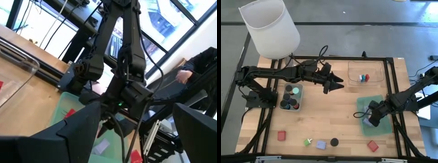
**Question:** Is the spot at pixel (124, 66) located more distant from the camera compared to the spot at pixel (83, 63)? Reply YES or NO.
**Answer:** NO

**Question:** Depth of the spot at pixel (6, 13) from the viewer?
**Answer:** Approx. 228.6 cm

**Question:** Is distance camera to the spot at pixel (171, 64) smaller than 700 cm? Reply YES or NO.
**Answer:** YES

